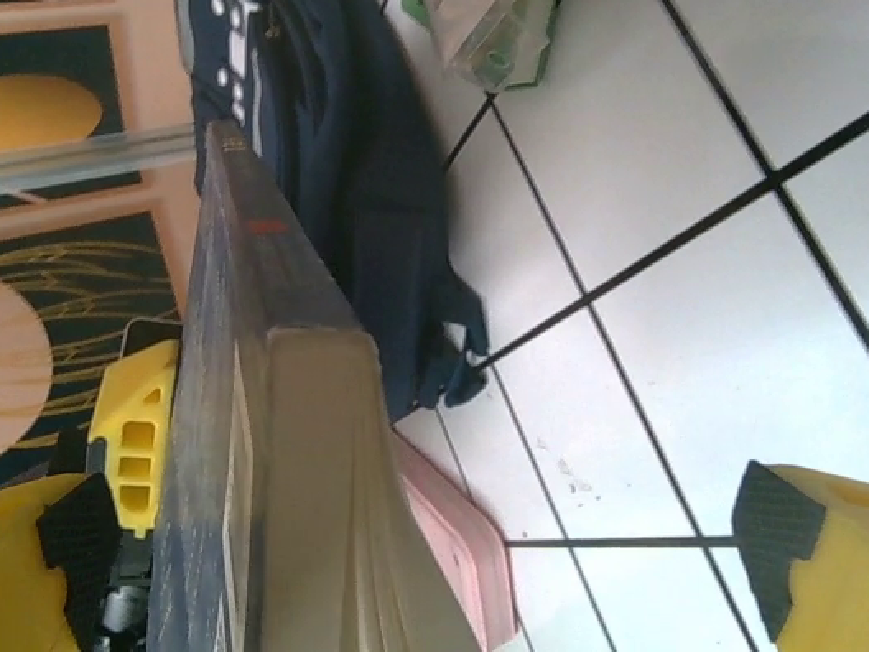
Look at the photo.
[request] If a marble started at the bag seen at (x=290, y=50) and rolled straight toward the left edge of the photo, would it cross the photo's centre line?
(A) yes (B) no
[reply] B
[request] Scanning this image right to left, as in Arabic, would you reach the bag seen at (x=290, y=50) after or before the centre?
(A) after (B) before
[reply] A
